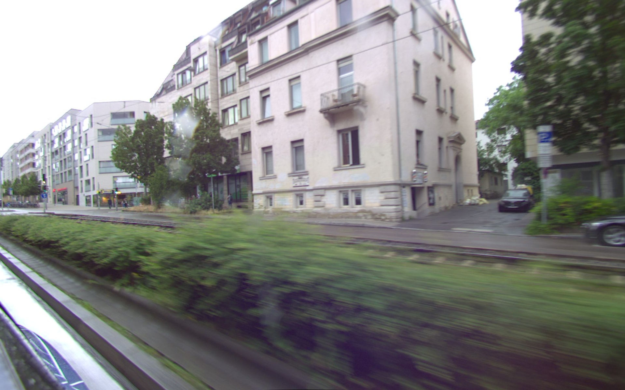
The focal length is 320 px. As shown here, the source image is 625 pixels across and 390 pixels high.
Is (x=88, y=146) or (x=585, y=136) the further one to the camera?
(x=88, y=146)

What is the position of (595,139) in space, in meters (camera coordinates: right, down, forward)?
(10.77, -1.98, 12.14)

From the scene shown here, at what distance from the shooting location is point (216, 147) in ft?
96.3

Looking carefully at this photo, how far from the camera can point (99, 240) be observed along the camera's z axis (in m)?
5.16

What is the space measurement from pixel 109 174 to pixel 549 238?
65.7 meters

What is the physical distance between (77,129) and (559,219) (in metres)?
79.8

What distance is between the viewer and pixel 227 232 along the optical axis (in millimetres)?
15092

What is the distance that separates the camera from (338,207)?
20.1m

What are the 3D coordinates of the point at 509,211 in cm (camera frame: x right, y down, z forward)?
(1302, 109, 2091)

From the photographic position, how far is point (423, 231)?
601 inches

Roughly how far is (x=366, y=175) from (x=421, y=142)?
524 cm

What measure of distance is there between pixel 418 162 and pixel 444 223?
509 centimetres

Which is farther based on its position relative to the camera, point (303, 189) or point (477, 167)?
point (477, 167)

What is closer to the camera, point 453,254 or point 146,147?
point 453,254

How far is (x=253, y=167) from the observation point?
25595 mm

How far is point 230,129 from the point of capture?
33.1m

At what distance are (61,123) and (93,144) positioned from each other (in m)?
23.7

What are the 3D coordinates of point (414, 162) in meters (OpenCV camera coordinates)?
(6.61, -1.87, 20.02)

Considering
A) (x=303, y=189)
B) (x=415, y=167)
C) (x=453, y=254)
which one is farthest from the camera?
(x=303, y=189)

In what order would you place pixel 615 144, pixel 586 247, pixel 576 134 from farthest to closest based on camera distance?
pixel 576 134 → pixel 615 144 → pixel 586 247

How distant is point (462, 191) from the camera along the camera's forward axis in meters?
26.7

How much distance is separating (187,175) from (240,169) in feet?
16.2

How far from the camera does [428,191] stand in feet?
69.7
